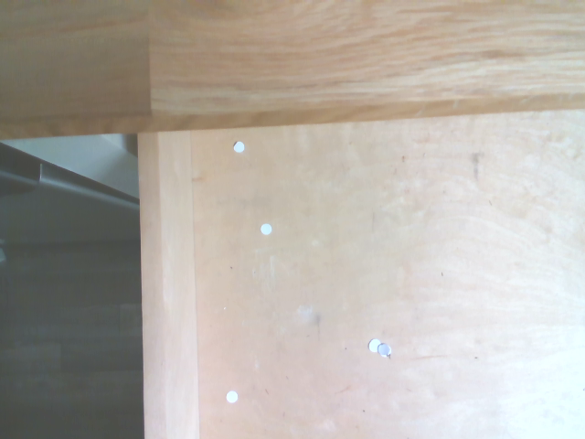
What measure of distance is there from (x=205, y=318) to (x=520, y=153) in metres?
0.254

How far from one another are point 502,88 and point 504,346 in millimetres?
240

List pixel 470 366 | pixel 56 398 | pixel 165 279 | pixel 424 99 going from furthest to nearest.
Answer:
1. pixel 56 398
2. pixel 470 366
3. pixel 165 279
4. pixel 424 99

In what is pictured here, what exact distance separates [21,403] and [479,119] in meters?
1.166

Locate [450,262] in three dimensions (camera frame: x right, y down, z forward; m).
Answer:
(0.111, 0.034, 0.394)

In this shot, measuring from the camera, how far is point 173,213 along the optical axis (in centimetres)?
35.3

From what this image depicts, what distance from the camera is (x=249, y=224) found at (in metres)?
0.399

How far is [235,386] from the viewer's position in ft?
1.291

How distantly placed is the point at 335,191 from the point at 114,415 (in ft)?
3.277

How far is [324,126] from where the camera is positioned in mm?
403

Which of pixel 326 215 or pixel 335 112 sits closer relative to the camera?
pixel 335 112

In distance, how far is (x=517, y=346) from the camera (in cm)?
39.2

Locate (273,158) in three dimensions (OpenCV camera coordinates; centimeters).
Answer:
(-1.4, -4.1, 40.2)

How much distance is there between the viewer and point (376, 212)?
0.396m

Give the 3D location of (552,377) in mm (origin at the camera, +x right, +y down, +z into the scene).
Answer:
(181, 114, 390)

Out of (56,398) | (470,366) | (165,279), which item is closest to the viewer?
(165,279)

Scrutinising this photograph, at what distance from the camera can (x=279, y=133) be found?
0.403m

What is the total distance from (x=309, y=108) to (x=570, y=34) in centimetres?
10.1

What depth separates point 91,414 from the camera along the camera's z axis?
1192 millimetres

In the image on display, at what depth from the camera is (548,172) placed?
15.61 inches

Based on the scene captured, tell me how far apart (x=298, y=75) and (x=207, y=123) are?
0.040 m

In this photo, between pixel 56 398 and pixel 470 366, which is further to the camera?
pixel 56 398

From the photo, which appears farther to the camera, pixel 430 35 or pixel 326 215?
pixel 326 215
